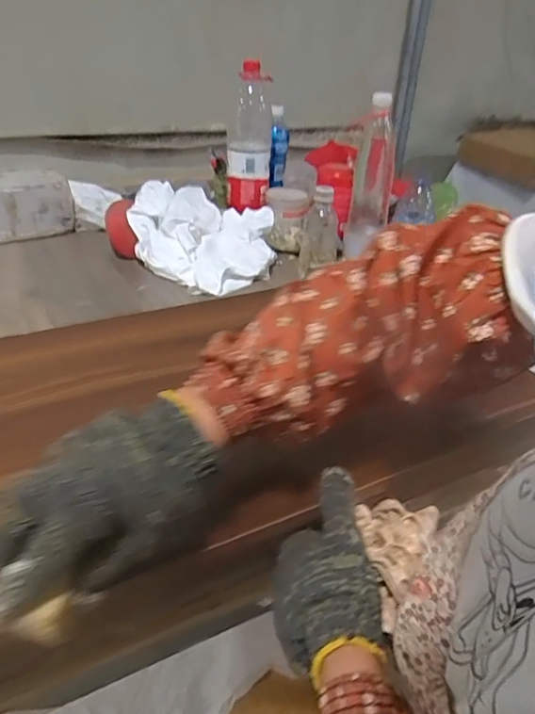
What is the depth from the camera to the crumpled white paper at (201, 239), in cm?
94.1
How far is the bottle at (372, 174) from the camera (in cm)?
95.9
